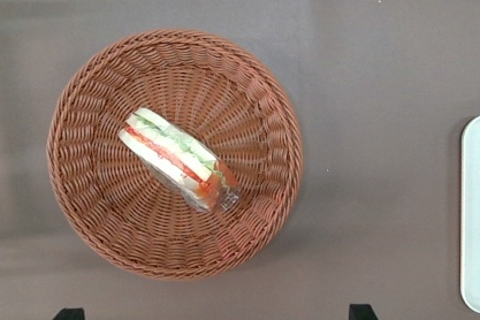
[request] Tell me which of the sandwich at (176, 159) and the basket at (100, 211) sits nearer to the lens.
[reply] It looks like the sandwich is nearer.
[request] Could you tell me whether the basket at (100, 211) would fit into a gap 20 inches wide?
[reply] yes
